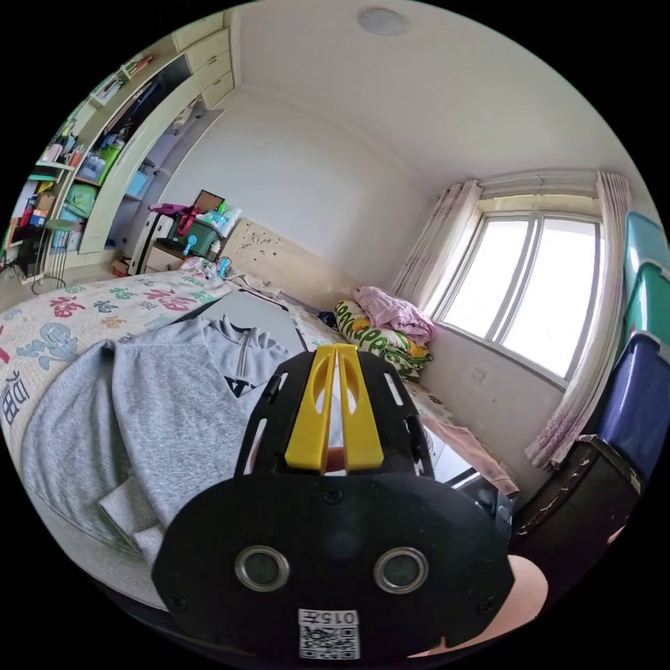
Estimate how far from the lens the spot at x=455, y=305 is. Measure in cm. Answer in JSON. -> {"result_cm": 217.7}
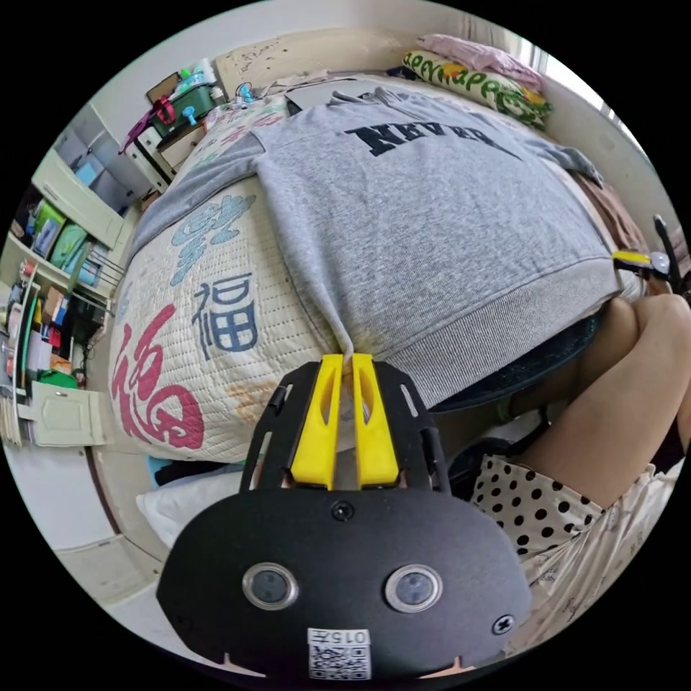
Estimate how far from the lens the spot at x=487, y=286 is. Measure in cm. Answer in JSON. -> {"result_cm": 18.0}
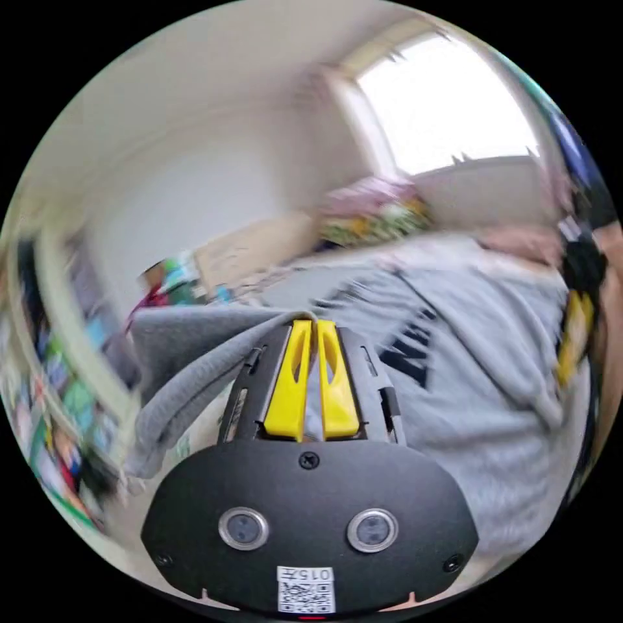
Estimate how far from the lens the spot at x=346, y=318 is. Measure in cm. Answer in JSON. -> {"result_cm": 46.8}
